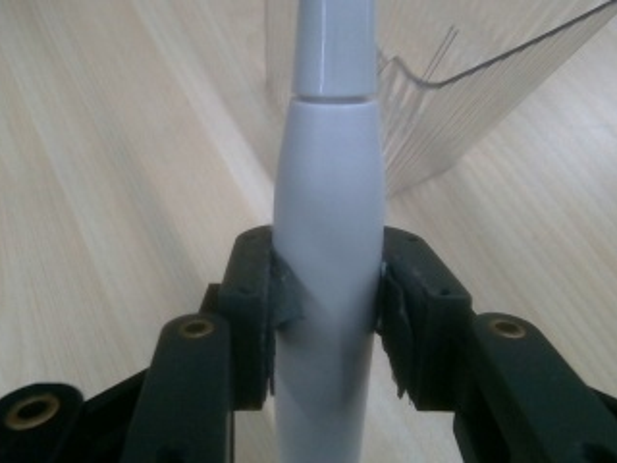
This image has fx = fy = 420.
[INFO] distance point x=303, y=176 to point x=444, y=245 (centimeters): 16.3
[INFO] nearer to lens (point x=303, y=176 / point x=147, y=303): point x=303, y=176
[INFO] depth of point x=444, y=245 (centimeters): 22.7
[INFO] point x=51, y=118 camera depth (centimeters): 22.1
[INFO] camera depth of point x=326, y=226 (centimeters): 8.4
